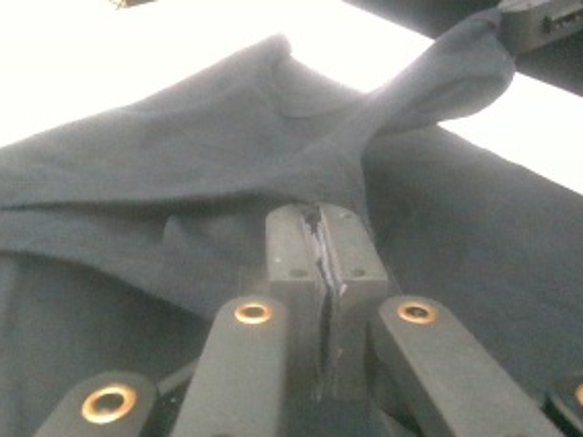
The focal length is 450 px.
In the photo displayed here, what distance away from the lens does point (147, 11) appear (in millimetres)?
504

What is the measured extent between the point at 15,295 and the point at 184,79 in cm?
22.5

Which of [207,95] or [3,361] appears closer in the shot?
[3,361]

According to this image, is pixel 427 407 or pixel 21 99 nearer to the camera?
pixel 427 407

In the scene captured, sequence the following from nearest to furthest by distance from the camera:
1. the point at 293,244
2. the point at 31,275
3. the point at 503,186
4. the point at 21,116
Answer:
the point at 293,244 < the point at 31,275 < the point at 21,116 < the point at 503,186

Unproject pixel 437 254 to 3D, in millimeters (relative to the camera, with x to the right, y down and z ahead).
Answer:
(89, 22, 277)

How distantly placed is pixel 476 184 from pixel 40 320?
0.969ft

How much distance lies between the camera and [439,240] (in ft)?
0.940

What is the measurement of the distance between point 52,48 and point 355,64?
0.294 meters

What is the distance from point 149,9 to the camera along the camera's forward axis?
512 mm

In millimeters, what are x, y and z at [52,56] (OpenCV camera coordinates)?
(-224, -151, 400)

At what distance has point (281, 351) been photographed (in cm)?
6.4

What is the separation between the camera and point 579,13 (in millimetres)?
249

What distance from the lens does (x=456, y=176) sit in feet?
1.110

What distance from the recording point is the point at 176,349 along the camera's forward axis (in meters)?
0.200

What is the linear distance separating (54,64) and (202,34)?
0.149m

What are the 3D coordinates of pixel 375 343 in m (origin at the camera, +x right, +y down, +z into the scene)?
(0.014, 0.020, 0.073)

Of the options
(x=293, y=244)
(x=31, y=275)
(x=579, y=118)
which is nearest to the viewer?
(x=293, y=244)

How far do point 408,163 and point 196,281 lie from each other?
0.200m

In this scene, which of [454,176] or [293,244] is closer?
[293,244]

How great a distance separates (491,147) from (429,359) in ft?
1.156

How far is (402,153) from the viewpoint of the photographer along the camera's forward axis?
350mm

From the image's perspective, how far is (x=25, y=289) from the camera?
204 millimetres
